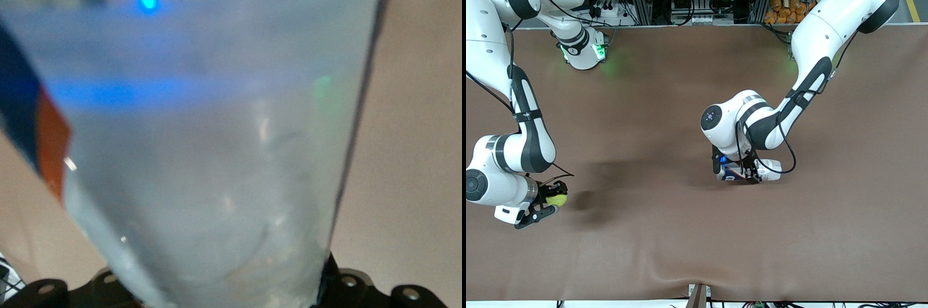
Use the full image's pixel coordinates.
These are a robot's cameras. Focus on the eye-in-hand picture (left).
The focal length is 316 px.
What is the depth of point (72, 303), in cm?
10.4
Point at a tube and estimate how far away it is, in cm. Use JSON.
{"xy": [216, 144], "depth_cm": 19.8}
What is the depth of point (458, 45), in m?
0.184
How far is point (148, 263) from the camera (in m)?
0.132
